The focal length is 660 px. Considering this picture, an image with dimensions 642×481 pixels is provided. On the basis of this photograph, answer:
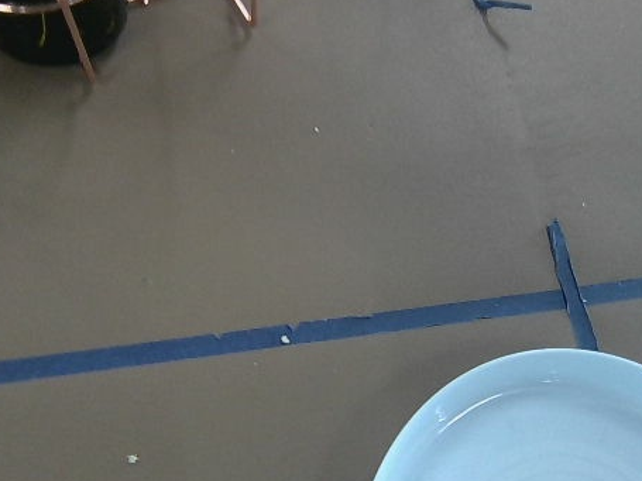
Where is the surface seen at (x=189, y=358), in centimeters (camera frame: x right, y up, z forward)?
(-5.5, -5.0, 27.6)

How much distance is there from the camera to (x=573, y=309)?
0.997ft

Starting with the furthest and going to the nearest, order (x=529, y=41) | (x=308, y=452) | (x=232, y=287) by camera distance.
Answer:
(x=529, y=41) → (x=232, y=287) → (x=308, y=452)

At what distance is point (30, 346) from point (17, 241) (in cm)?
4.8

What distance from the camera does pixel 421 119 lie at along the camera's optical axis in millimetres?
338

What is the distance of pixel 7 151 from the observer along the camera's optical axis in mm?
305

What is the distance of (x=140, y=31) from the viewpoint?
1.117 ft

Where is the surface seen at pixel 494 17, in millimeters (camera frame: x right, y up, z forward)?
(98, 125, 372)

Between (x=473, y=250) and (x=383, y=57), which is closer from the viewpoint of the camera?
(x=473, y=250)

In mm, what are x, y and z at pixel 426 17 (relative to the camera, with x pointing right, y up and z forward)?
(59, 123, 366)

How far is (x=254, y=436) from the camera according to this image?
0.27m

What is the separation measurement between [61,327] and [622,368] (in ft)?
0.77

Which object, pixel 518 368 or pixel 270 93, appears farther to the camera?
pixel 270 93

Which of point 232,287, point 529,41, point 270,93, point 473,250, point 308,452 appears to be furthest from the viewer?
point 529,41

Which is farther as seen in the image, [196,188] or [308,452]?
[196,188]

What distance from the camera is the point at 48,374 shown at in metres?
0.27

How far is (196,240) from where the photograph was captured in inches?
11.71

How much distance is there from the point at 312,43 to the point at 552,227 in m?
0.16

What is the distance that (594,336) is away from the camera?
0.982ft

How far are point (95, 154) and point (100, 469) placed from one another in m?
0.14

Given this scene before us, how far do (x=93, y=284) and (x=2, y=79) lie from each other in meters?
0.12

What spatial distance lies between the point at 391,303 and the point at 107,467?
0.14 metres

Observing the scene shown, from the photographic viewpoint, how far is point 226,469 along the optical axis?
0.853 ft
